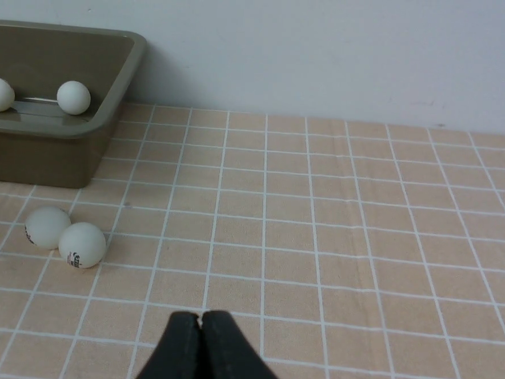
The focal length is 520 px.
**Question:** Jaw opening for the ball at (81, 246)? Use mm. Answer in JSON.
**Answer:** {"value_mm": 39}

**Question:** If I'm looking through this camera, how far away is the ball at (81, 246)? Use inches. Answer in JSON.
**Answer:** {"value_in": 17.2}

